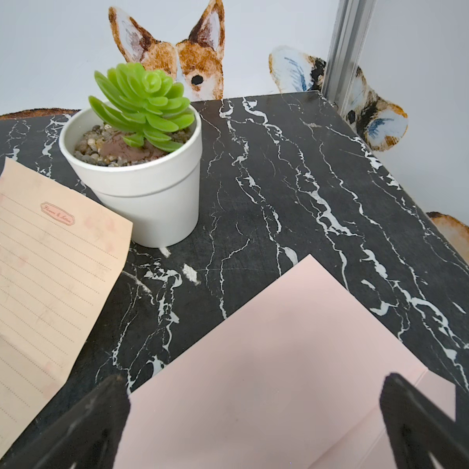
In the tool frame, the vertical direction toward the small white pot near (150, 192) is up.
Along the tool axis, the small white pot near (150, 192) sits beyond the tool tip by 100 millimetres.
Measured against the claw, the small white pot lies left.
